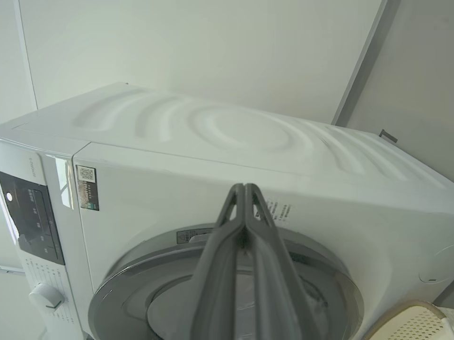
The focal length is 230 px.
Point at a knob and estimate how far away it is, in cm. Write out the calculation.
Position in the image: (45, 297)
Endpoints: (35, 287), (56, 308)
Size in pixels = √((56 - 35)² + (308 - 287)²) = 30 px
Actual size ≈ 5.2 cm
Depth = focal length × actual size / size in pixels = 230 × 5.2 / 30 = 39.9 cm
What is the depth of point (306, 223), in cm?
32.5
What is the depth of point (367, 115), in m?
0.89
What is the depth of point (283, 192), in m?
0.31
